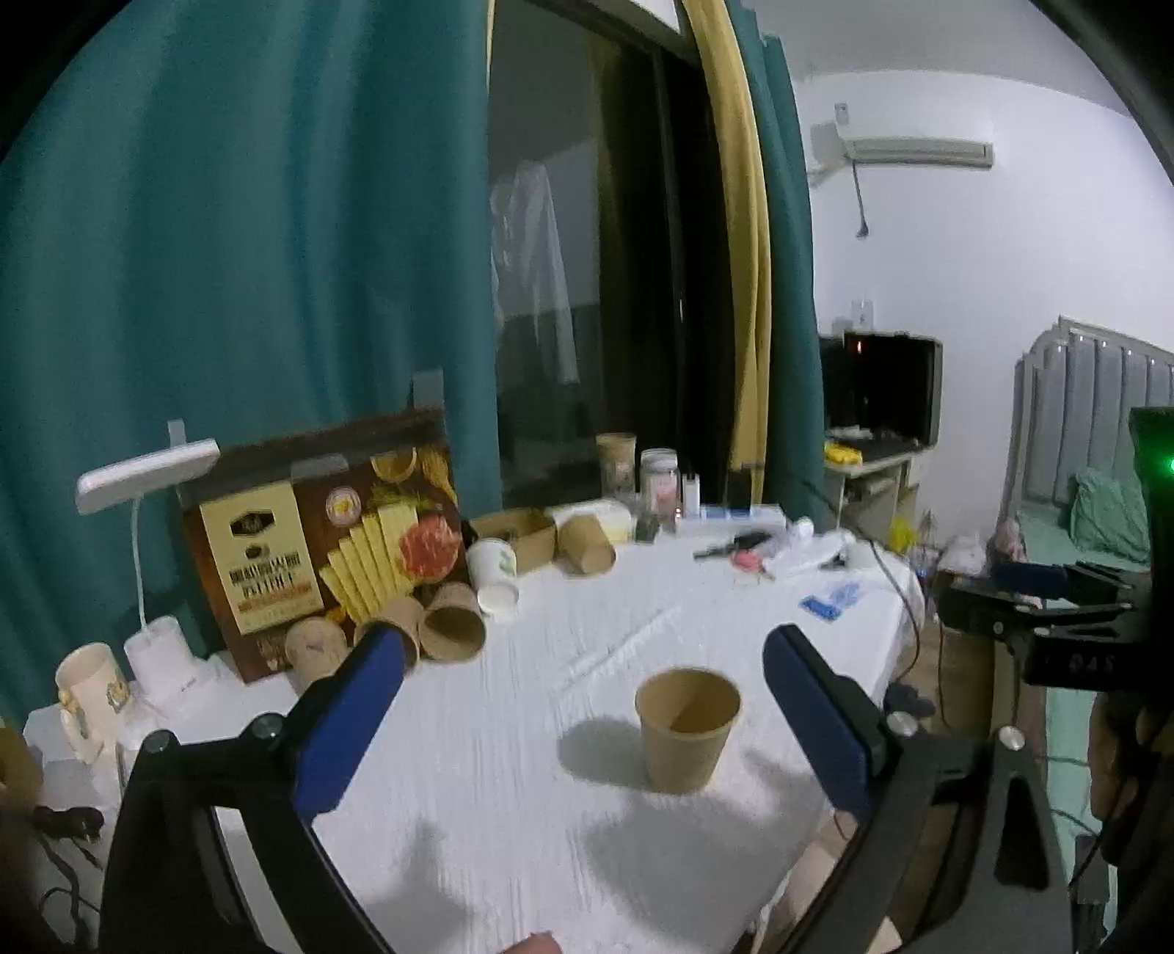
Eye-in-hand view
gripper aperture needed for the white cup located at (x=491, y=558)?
2.3 inches
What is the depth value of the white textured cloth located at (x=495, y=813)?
11.0 inches
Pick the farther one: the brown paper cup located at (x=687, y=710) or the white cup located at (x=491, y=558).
the white cup
